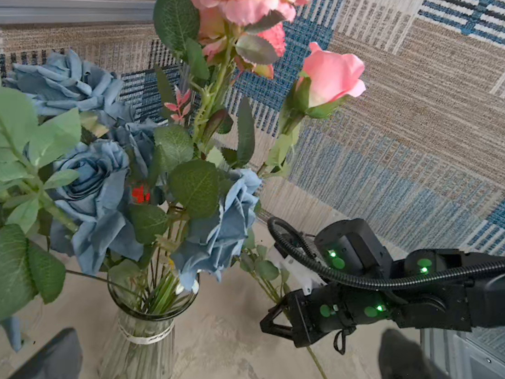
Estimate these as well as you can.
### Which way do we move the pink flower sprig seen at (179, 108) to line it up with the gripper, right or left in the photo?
Right

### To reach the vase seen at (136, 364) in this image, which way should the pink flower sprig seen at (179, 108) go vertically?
Down

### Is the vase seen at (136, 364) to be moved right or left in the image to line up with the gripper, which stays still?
Right

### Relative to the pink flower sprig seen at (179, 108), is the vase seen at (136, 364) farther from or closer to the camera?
Farther

